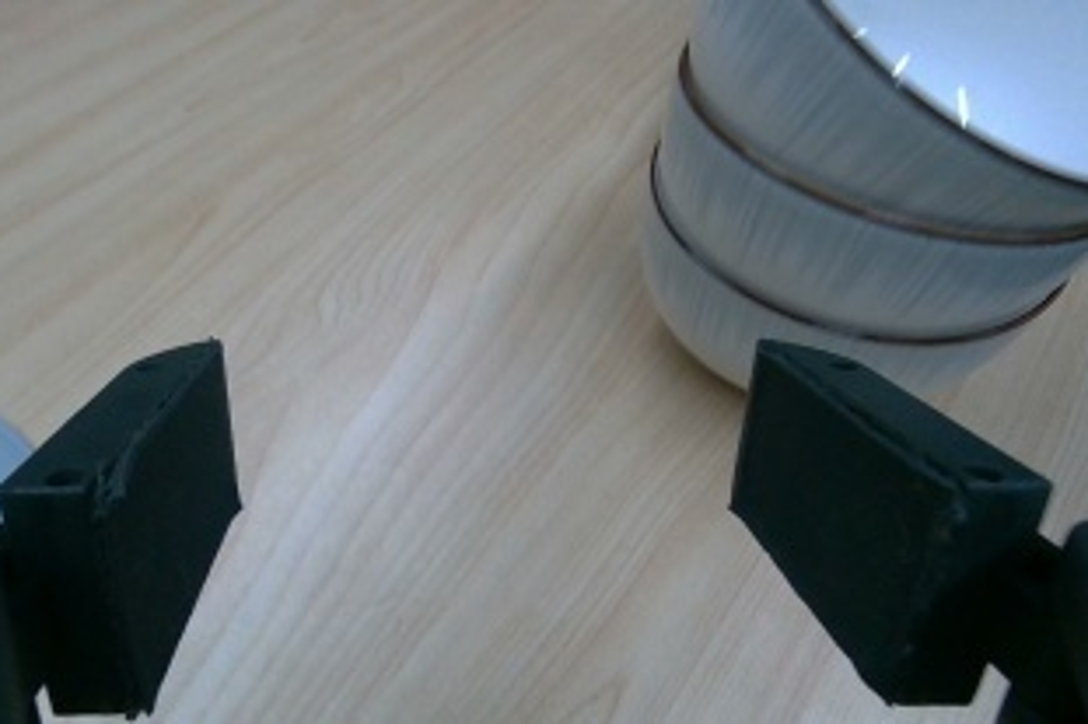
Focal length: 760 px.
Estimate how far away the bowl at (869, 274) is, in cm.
18.2
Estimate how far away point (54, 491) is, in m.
0.070
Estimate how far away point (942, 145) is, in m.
0.147
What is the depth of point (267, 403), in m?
0.256
